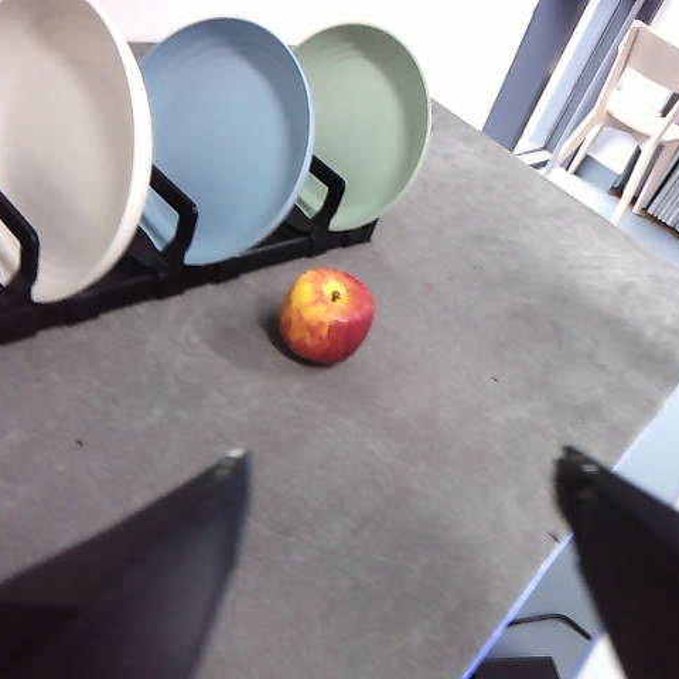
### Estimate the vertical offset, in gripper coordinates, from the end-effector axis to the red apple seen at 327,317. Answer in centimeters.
Down by 8.1 centimeters.

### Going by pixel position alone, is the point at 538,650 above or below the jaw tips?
Below.

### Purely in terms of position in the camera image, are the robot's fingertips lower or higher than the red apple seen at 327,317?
Lower.

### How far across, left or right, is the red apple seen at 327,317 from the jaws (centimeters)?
Left by 5.9 centimeters.

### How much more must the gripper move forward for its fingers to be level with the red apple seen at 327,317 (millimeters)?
Approx. 350 millimeters.

